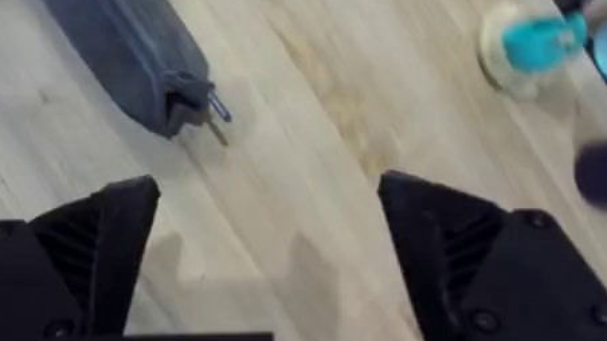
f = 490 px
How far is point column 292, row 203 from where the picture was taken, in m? 0.458 meters.
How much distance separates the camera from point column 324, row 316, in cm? 45.6 centimeters.
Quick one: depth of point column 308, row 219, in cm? 46.1 centimeters.
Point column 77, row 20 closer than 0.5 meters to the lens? Yes.
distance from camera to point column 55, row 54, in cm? 40.6 centimeters.
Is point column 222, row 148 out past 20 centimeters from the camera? Yes.
